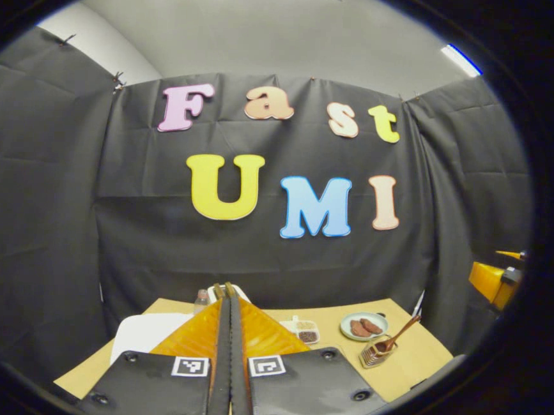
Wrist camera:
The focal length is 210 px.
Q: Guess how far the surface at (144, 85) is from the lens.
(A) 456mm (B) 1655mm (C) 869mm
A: (C) 869mm
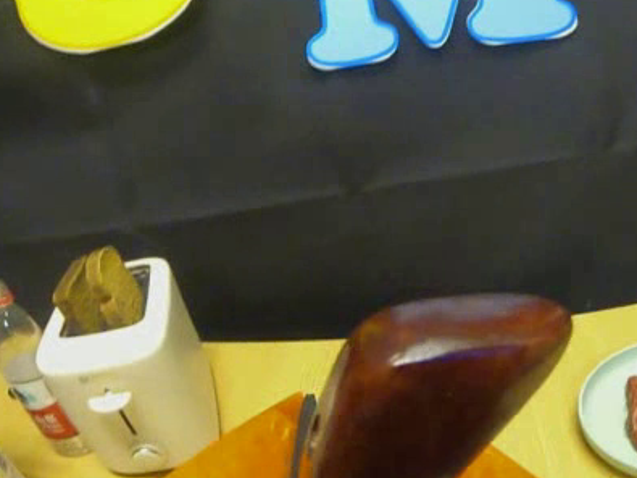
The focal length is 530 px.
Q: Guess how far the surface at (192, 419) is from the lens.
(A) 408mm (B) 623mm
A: (A) 408mm
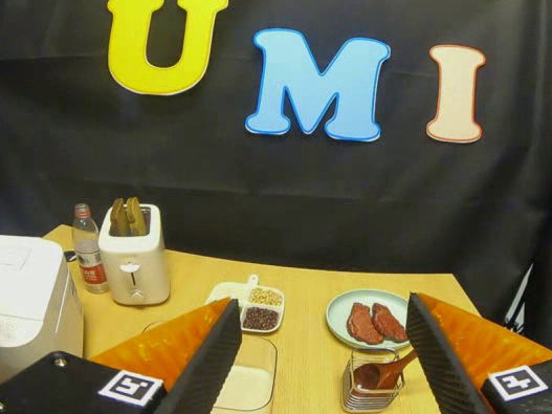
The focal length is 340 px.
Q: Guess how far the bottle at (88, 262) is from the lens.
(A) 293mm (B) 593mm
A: (B) 593mm
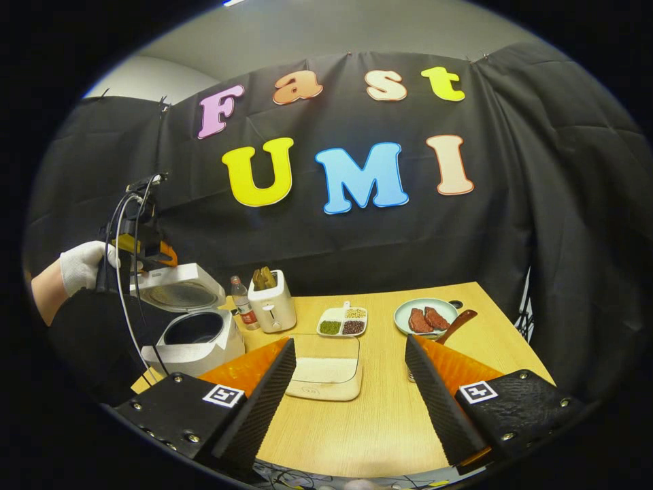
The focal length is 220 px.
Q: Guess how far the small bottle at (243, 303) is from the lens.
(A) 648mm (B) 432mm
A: (A) 648mm
